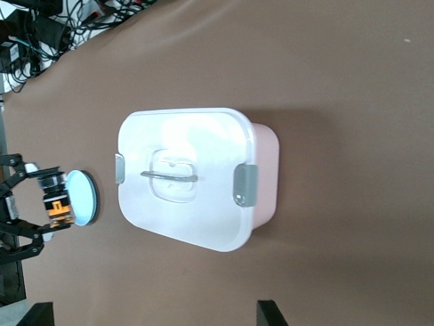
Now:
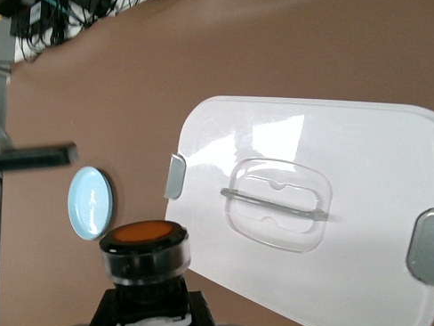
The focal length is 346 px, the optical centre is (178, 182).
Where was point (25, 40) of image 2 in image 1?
[10, 75]
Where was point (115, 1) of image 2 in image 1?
[73, 37]
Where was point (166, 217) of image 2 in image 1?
[119, 196]
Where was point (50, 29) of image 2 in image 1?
[28, 64]
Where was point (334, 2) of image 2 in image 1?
[209, 32]
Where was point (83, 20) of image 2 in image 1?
[51, 55]
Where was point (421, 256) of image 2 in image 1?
[238, 192]
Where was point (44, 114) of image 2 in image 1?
[36, 133]
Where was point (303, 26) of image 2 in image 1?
[194, 50]
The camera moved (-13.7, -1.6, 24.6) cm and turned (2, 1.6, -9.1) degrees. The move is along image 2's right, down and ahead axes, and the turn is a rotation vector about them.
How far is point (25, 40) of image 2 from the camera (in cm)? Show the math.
Same point in image 1: (10, 75)
Lens distortion: small
With the camera's turn undone = (10, 75) rotated by (-2, -1.6, 9.1) degrees = (18, 61)
Disparity in y = 61 - 40 = 21 px
Pixels from centre = 61 - 182 = -121 px
Depth = (focal length * move down - pixels from centre * move ahead) / disparity = (346 * (-1.6) - (-121) * 24.6) / 21 = (-553.6 - (-2976.6)) / 21 = 2423 / 21 = 115.4 cm
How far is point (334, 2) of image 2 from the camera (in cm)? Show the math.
Same point in image 1: (209, 32)
Lens distortion: small
With the camera's turn undone = (209, 32) rotated by (-2, -1.6, 9.1) degrees = (221, 52)
Disparity in x = 221 - 334 = -113 px
Pixels from centre = 221 - 178 = 43 px
Depth = (focal length * move right - pixels from centre * move ahead) / disparity = (346 * (-13.7) - 43 * 24.6) / (-113) = (-4740.2 - 1057.8) / (-113) = -5798 / (-113) = 51.3 cm
